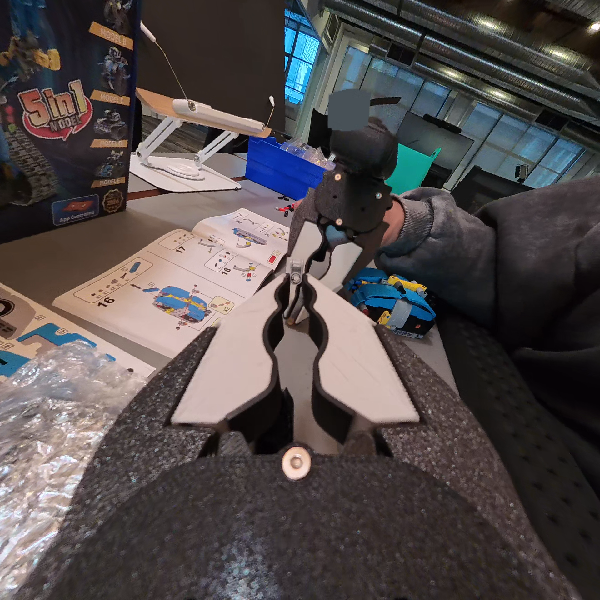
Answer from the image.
depth excess of point (496, 67) over point (113, 317)	395.0 cm
point (357, 144) distance from lens	16.4 cm
true distance point (357, 144) to point (130, 306)	21.8 cm
point (38, 202) camera depth	23.4 cm
estimated 3D distance, point (287, 355) to point (496, 67)	640.8 cm
